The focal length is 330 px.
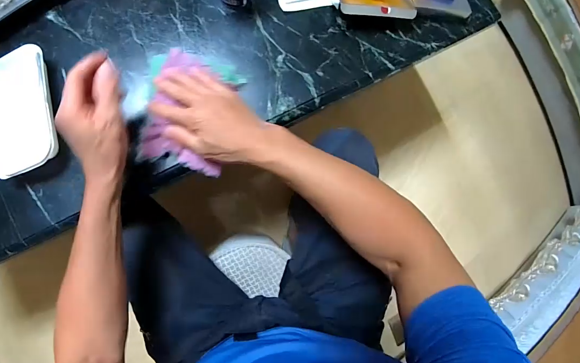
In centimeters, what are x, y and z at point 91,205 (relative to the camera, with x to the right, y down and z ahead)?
(-20.4, 2.9, 30.3)

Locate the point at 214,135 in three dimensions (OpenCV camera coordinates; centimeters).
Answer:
(-8.7, -5.4, 37.5)

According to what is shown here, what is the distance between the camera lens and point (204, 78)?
1.357 feet

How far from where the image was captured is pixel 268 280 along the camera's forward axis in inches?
24.46

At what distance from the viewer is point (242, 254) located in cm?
62.2

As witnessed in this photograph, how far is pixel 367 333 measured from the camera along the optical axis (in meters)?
0.46

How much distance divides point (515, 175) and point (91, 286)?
1.54 metres

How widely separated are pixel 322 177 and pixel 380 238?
0.10 metres

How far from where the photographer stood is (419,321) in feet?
0.88

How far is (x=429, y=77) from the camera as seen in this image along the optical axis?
1060 millimetres

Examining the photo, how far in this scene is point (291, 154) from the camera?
1.241 feet

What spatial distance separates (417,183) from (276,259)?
65.2 cm

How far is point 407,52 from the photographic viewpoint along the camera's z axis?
0.48m

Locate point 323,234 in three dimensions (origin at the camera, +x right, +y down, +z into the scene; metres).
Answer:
(0.055, 0.082, 0.524)

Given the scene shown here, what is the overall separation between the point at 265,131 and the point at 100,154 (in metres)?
0.18

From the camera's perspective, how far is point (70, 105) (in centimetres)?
27.5
